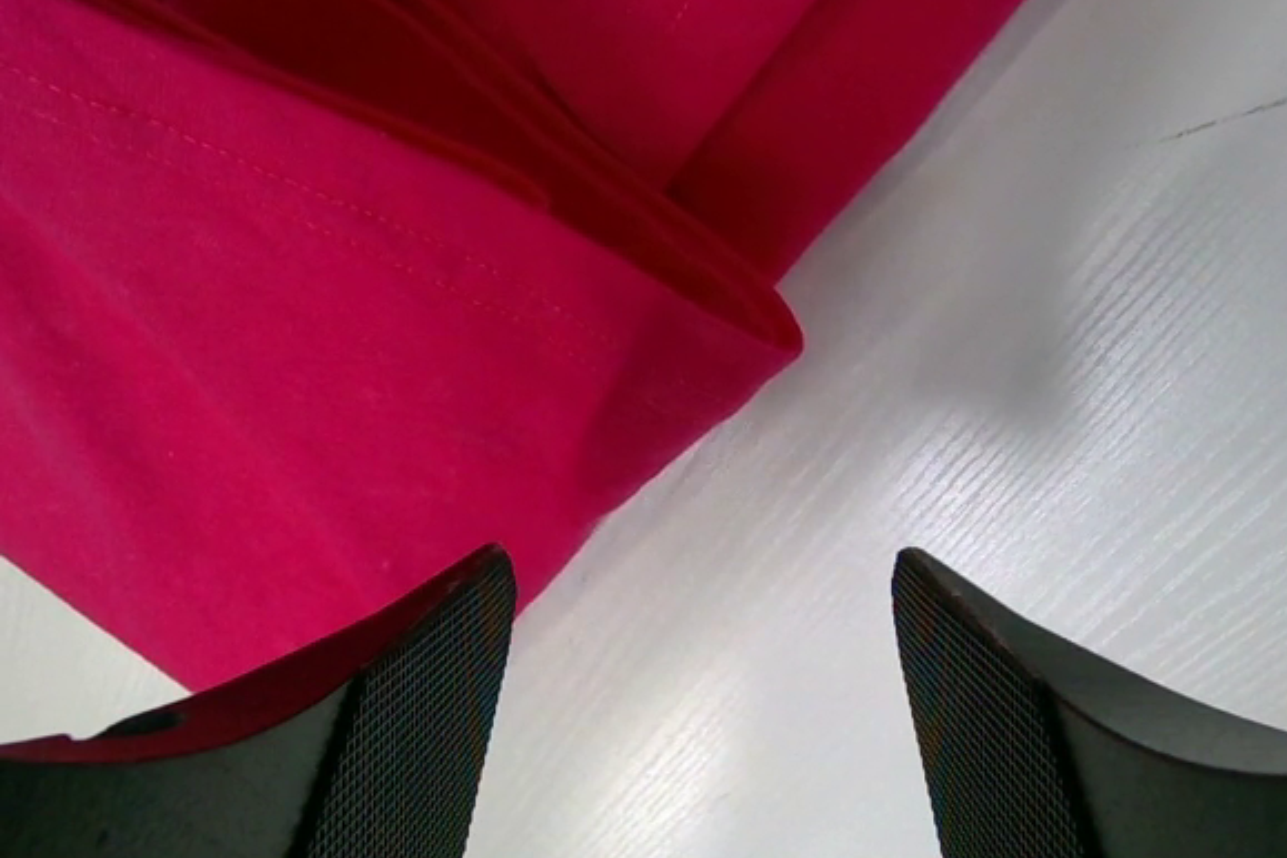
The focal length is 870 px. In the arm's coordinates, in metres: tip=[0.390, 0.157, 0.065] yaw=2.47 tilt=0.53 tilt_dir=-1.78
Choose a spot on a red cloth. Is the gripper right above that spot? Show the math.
Red cloth: at (403, 227)
Going straight down, the gripper lands at: (757, 456)
Offset right in the image ≈ -0.057 m
Offset up in the image ≈ 0.053 m
Image right, in the arm's axes = (cos(yaw), sin(yaw)) = (cos(2.47), sin(2.47)) = (-0.783, 0.622)
Image up, in the arm's axes = (-sin(yaw), cos(yaw)) = (-0.622, -0.783)
Move = offset right × image right + offset up × image up = -0.057 × (-0.783, 0.622) + 0.053 × (-0.622, -0.783) = (0.012, -0.077) m
Target = tip + move = (0.390, 0.157) + (0.012, -0.077) = (0.402, 0.080) m
Distance to move = √(0.012² + (-0.077)²) = 0.078 m
Lined up (within 0.02 m)? 0.078 ≥ 0.02, so no
